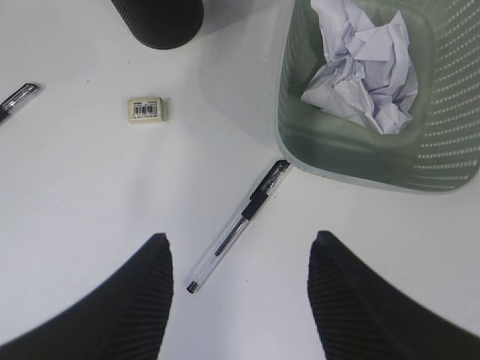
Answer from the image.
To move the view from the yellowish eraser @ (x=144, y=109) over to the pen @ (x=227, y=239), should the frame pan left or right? right
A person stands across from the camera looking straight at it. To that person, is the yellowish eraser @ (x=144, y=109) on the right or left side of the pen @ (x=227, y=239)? right
